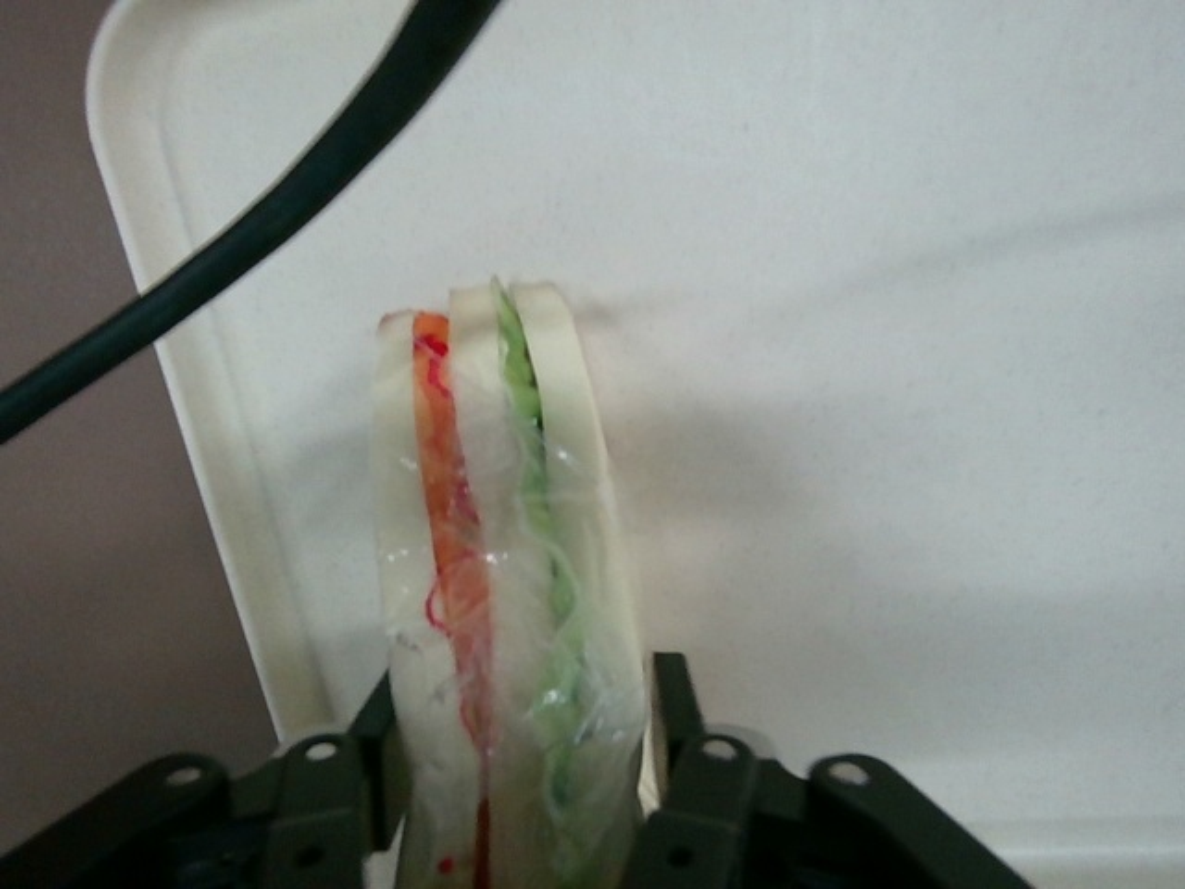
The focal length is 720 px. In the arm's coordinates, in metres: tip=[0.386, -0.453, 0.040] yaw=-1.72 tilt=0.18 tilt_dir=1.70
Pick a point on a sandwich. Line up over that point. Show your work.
Sandwich: pixel (497, 576)
Going straight down, the gripper lands at: (544, 684)
Offset right in the image ≈ -0.002 m
Offset up in the image ≈ 0.037 m
Image right, in the arm's axes = (cos(yaw), sin(yaw)) = (cos(-1.72), sin(-1.72)) = (-0.149, -0.989)
Image up, in the arm's axes = (-sin(yaw), cos(yaw)) = (0.989, -0.149)
Move = offset right × image right + offset up × image up = -0.002 × (-0.149, -0.989) + 0.037 × (0.989, -0.149) = (0.037, -0.004) m
New position = tip + move = (0.386, -0.453) + (0.037, -0.004) = (0.423, -0.457) m
Distance to move = √(0.037² + (-0.004)²) = 0.037 m
Lined up to begin with (within 0.02 m)? 0.037 ≥ 0.02, so no
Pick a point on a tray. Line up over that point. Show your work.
Tray: pixel (889, 371)
Going straight down, the gripper lands at: (544, 684)
Offset right in the image ≈ 0.078 m
Offset up in the image ≈ 0.068 m
Image right, in the arm's axes = (cos(yaw), sin(yaw)) = (cos(-1.72), sin(-1.72)) = (-0.149, -0.989)
Image up, in the arm's axes = (-sin(yaw), cos(yaw)) = (0.989, -0.149)
Move = offset right × image right + offset up × image up = 0.078 × (-0.149, -0.989) + 0.068 × (0.989, -0.149) = (0.056, -0.087) m
New position = tip + move = (0.386, -0.453) + (0.056, -0.087) = (0.442, -0.540) m
Distance to move = √(0.056² + (-0.087)²) = 0.103 m
Lined up to begin with (within 0.02 m)? 0.103 ≥ 0.02, so no
